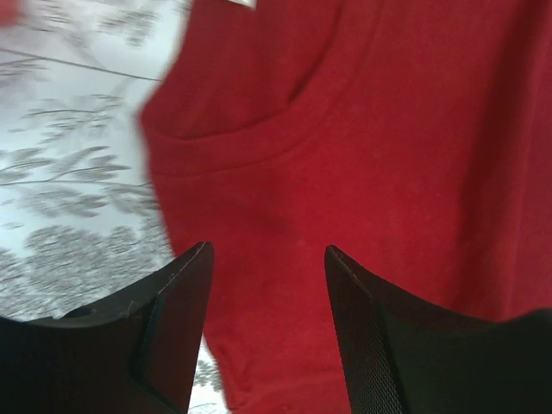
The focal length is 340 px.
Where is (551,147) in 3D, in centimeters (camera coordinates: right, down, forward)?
(18.6, -4.1, 22.0)

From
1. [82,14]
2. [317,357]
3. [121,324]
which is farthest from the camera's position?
[317,357]

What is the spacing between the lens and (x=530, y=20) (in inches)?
7.42

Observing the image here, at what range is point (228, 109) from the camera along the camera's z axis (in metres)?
0.17

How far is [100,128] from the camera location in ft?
0.52

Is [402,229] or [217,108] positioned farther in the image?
[402,229]

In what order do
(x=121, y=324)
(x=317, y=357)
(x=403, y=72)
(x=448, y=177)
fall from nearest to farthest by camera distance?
(x=121, y=324) < (x=403, y=72) < (x=448, y=177) < (x=317, y=357)

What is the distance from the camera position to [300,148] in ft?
0.60

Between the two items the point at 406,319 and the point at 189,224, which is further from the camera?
the point at 189,224

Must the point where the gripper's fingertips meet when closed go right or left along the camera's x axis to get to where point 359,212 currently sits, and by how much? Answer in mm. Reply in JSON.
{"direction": "right", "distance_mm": 55}

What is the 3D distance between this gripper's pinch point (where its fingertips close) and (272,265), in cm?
5.4

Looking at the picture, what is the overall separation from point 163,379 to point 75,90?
13.3 cm

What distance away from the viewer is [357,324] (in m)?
0.09

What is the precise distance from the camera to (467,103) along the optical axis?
7.73 inches

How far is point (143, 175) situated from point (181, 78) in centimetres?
5.1

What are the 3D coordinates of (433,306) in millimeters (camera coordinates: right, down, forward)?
(39, 23, 80)

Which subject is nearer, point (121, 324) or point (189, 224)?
point (121, 324)

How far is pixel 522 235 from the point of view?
0.24m

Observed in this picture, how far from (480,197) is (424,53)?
4.00 inches

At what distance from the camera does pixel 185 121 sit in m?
0.17

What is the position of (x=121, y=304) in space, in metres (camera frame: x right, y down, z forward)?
(-0.035, 0.022, 0.080)

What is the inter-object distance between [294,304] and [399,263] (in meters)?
0.07

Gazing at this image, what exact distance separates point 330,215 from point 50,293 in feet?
0.52

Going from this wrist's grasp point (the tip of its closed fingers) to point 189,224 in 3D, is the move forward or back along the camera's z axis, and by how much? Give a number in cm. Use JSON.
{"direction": "forward", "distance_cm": 3.3}

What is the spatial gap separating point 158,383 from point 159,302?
1.9cm

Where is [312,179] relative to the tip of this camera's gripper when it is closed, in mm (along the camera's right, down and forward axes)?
(26, -35, 41)

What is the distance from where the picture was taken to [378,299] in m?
0.09
